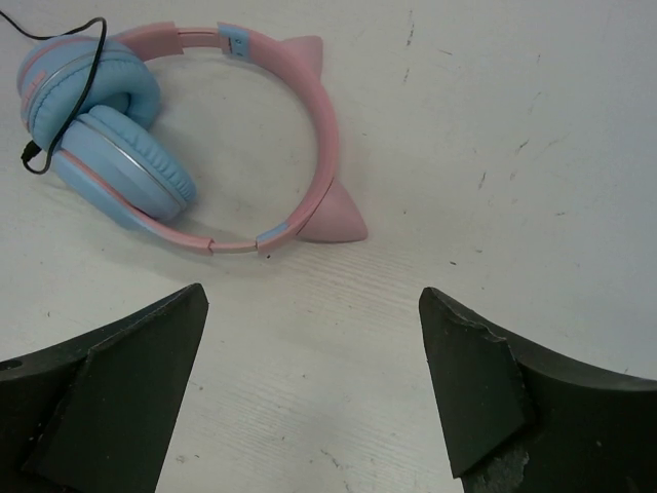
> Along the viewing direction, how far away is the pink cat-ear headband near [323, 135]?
296 millimetres
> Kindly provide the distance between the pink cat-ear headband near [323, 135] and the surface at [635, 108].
248 millimetres
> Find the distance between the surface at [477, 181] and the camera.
306 millimetres
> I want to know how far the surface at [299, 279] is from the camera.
293 millimetres
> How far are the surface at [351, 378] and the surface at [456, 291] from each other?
97 millimetres
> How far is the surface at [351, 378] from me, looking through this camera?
280 millimetres
